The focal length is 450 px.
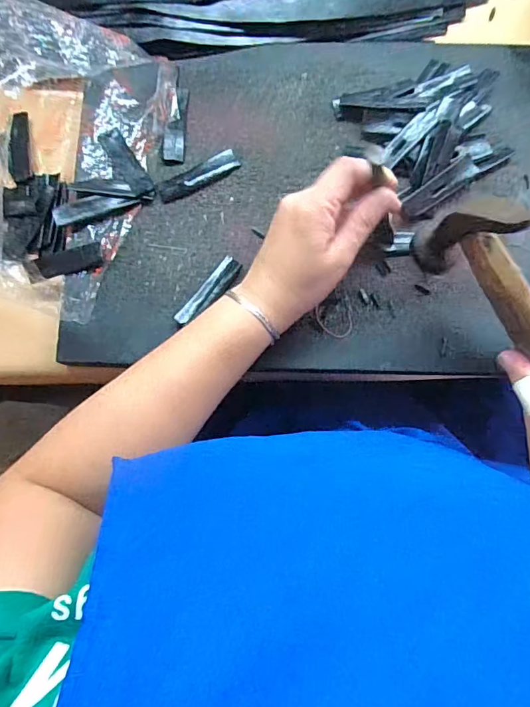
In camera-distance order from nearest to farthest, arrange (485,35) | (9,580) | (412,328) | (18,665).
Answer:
(18,665) < (9,580) < (412,328) < (485,35)

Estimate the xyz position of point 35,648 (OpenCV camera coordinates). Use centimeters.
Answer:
(-8.3, 10.7, 16.3)

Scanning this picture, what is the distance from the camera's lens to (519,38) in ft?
1.40

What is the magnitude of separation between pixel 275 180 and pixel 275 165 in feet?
0.04

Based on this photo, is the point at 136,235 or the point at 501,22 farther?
the point at 501,22

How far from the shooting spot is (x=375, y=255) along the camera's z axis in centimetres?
37.1

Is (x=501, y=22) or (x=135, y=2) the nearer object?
(x=135, y=2)

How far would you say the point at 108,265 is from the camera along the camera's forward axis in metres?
0.38

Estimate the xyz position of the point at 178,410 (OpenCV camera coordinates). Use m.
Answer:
(-0.059, 0.040, 0.310)

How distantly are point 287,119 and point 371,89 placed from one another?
0.255 feet

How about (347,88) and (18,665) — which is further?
(347,88)

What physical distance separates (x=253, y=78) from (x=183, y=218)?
0.15 metres

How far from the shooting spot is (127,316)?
0.37 meters

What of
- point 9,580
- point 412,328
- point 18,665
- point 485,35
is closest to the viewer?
point 18,665

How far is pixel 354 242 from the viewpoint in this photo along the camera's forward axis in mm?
316

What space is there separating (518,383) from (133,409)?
26.6 centimetres

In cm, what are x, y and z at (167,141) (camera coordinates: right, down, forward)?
(-8.5, -18.4, 39.1)

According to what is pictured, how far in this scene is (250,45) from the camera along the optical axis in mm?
404

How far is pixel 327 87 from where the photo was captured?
39.9 centimetres

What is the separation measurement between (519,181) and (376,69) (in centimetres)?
15.9

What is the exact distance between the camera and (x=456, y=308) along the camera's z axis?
36.2 cm

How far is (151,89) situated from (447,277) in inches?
11.95

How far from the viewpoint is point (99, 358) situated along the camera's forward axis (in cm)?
37.3
